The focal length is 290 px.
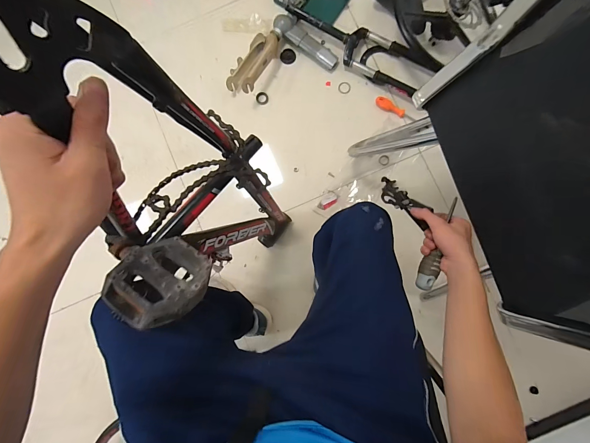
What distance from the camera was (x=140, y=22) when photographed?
3.746 ft

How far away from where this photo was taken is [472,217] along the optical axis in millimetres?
556

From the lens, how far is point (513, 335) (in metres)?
0.934

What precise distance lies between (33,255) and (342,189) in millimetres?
870

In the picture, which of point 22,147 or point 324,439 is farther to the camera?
point 324,439

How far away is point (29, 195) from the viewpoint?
0.189 m

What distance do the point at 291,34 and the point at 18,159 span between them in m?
1.036

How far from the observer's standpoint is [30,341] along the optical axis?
0.218m

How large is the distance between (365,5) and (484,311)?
3.678ft

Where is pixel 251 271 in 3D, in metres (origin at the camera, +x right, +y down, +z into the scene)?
(-0.147, 0.170, 0.987)

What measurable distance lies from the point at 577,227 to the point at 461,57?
0.292 m

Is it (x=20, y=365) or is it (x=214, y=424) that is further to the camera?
(x=214, y=424)

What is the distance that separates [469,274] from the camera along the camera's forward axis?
0.420 m

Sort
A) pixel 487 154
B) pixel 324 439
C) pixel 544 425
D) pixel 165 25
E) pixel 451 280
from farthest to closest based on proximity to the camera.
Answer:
1. pixel 165 25
2. pixel 544 425
3. pixel 487 154
4. pixel 451 280
5. pixel 324 439

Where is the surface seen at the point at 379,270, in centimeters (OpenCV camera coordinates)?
(13.8, 7.9, 47.2)

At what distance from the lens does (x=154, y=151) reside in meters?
1.030

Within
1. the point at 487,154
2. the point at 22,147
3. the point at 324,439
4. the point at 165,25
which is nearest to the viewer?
the point at 22,147

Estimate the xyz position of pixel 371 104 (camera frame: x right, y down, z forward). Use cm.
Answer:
(26.9, -40.7, 101.4)

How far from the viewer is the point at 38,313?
21.5cm

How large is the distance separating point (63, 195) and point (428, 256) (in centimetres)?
49.9

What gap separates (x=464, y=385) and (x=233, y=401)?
340 millimetres

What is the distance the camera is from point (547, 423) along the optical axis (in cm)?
84.8

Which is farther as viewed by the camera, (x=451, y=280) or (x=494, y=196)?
(x=494, y=196)
